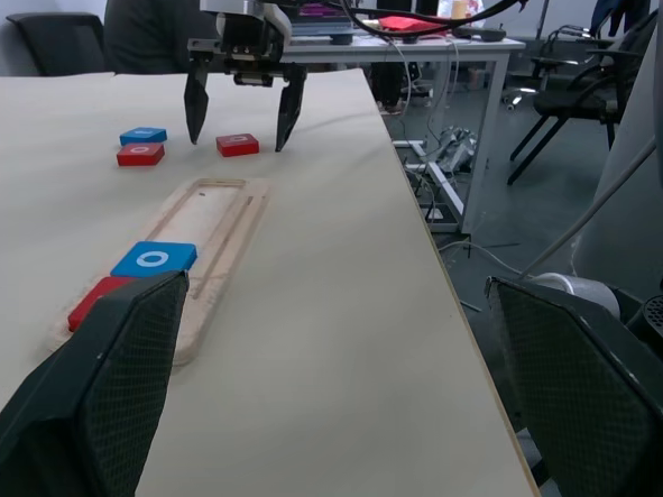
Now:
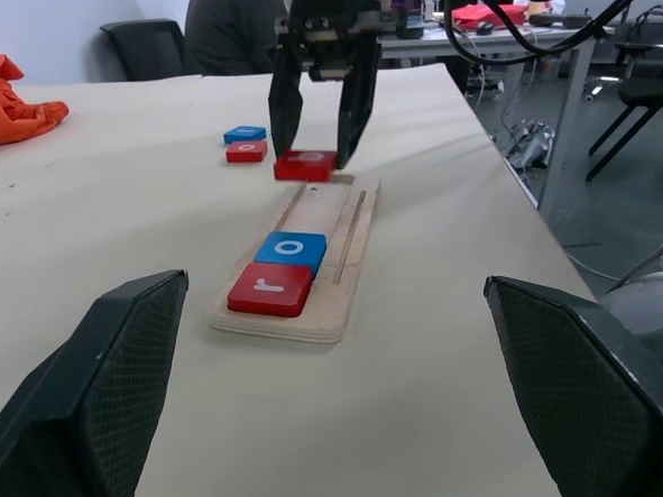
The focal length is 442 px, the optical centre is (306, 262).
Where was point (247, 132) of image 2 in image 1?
[144, 134]
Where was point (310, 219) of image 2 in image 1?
[187, 227]
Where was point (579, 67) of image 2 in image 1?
[496, 80]
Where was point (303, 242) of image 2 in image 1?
[169, 253]
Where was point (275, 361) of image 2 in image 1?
hidden
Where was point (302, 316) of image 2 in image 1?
hidden
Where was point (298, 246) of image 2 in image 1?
[163, 257]
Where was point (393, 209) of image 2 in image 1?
[278, 216]
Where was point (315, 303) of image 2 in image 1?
hidden
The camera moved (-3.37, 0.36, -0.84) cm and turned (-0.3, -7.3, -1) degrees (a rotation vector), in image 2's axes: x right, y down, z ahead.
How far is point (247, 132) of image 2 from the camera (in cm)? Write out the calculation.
Match in image 1: (144, 134)
Lens distortion: small
With the camera's turn undone = (144, 134) rotated by (0.3, 7.3, 1) degrees = (207, 134)
Shift in x = 207 - 247 = -40 px
Pixels from centre = 207 - 306 = -99 px
Depth = (focal length * move right - pixels from centre * move ahead) / shift = (442 * (-3.37) - (-99) * (-0.84)) / (-40) = (-1489.54 - 83.16) / (-40) = -1572.7 / (-40) = 39.3 cm
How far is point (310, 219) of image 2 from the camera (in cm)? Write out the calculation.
Match in image 1: (187, 227)
Lens distortion: small
With the camera's turn undone = (187, 227) rotated by (0.3, 7.3, 1) degrees = (246, 224)
Shift in x = 246 - 310 = -64 px
Pixels from centre = 246 - 306 = -60 px
Depth = (focal length * move right - pixels from centre * move ahead) / shift = (442 * (-3.37) - (-60) * (-0.84)) / (-64) = (-1489.54 - 50.4) / (-64) = -1539.94 / (-64) = 24.1 cm
